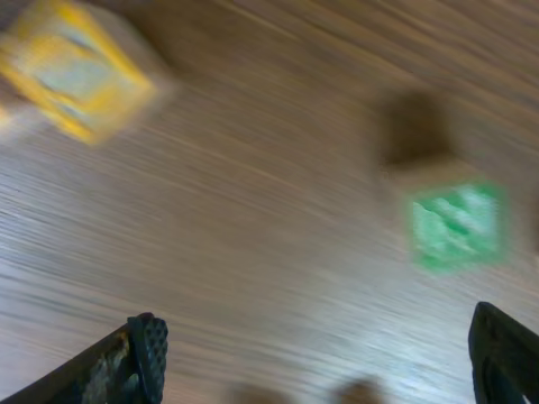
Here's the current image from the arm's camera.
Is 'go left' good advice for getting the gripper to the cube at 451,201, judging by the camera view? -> no
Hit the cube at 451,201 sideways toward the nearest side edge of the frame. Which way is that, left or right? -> right
